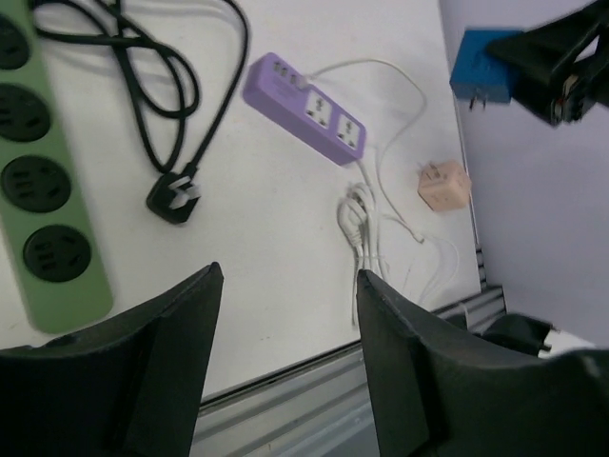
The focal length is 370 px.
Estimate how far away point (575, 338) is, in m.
0.438
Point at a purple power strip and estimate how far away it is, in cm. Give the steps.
Position in the image: (305, 111)
Edge pixels: (249, 68), (359, 157)
Span in the image = √((359 - 249)² + (157 - 68)²) = 141 px
Real span ≈ 15.9 cm
Distance = focal length · real span / span in the image = 370 · 15.9 / 141 = 41.7 cm
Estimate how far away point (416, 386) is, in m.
0.073
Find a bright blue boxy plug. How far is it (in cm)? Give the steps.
Position in the image: (481, 78)
Edge pixels: (455, 62), (509, 66)
Span in the image = √((509 - 455)² + (66 - 62)²) = 54 px
Real span ≈ 5.3 cm
Distance = focal length · real span / span in the image = 370 · 5.3 / 54 = 36.3 cm
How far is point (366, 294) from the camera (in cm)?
13.0
